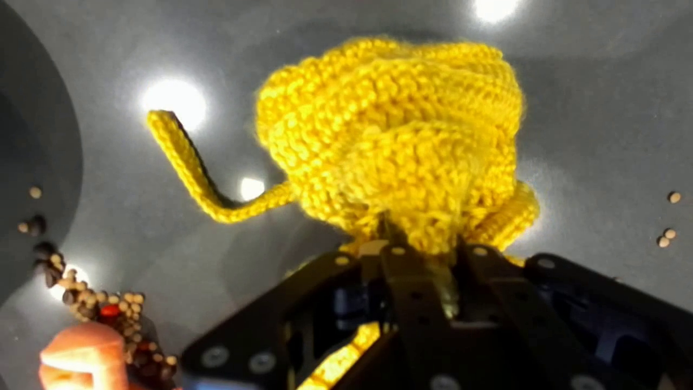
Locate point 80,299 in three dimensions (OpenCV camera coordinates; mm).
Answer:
(-159, 62, 238)

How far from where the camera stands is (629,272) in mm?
235

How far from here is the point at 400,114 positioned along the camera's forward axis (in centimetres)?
14.0

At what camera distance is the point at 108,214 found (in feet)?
0.75

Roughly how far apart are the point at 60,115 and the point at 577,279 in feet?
0.83

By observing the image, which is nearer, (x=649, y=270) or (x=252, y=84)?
(x=252, y=84)

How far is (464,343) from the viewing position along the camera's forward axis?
0.277 feet

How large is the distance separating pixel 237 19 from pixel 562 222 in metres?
0.21

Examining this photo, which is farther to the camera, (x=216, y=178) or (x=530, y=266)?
(x=216, y=178)

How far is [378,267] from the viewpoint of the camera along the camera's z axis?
0.13 m

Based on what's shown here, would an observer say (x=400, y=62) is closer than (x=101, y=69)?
Yes

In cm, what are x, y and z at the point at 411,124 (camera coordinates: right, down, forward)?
(2.2, -2.5, 13.8)

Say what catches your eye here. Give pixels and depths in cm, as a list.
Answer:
- yellow knit (389, 124): 14.1 cm

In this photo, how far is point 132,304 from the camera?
0.784 ft

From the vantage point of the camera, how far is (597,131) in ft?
0.72

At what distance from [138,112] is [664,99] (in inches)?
11.19

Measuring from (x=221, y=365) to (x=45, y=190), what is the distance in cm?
20.9

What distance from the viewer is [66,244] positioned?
0.23 m
